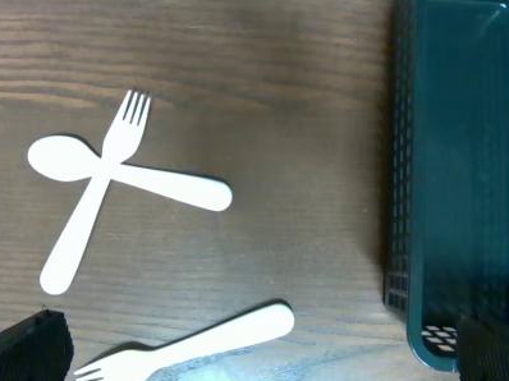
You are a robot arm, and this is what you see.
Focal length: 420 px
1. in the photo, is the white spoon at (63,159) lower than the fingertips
No.
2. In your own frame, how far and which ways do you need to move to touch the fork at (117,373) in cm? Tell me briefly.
Estimate: 9.9 cm left, 17.5 cm down and 13.4 cm forward.
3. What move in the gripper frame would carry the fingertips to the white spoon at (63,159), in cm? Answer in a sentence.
In the end effector's own frame, reaching the white spoon at (63,159) takes a move of 14.9 cm left, 4.8 cm down and 22.5 cm forward.
